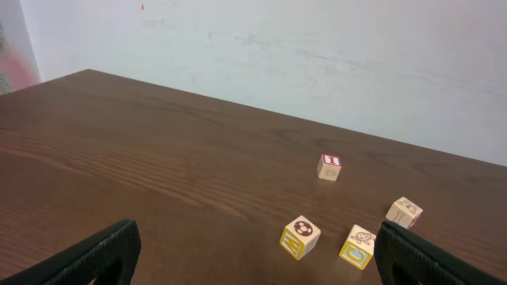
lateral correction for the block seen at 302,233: Right by 5.1 centimeters
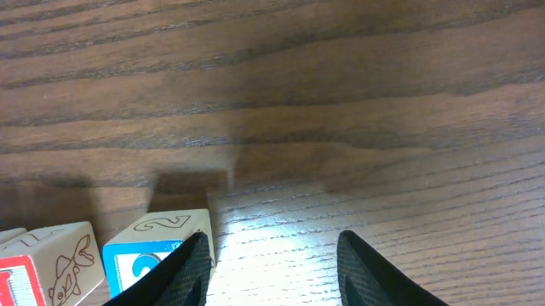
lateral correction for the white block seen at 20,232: Left by 11.3 centimeters
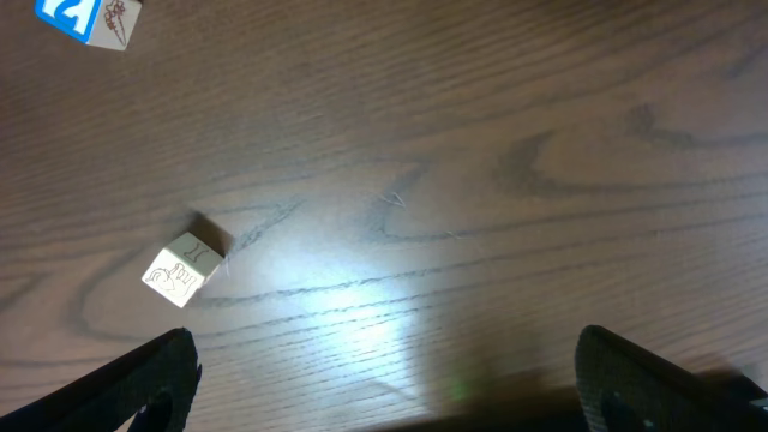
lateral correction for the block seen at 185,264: Left by 11.9 centimeters
